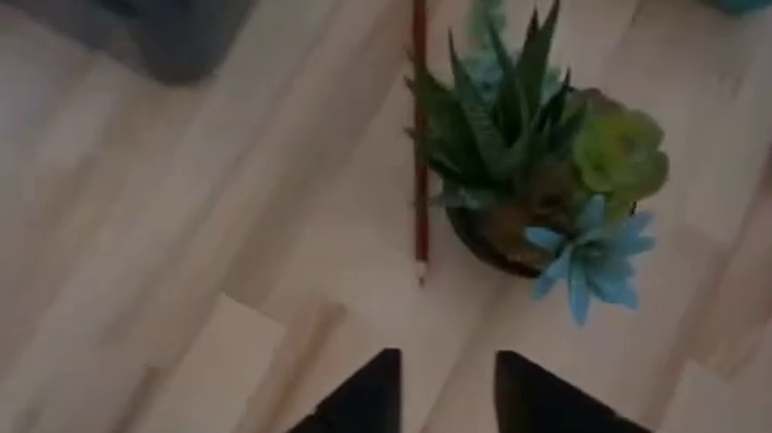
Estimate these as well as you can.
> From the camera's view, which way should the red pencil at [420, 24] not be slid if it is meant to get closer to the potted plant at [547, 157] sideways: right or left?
Left.
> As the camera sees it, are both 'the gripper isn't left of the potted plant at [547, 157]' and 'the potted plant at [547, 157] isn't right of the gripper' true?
No.
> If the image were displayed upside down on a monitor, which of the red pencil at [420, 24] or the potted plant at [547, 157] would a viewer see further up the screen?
The potted plant.
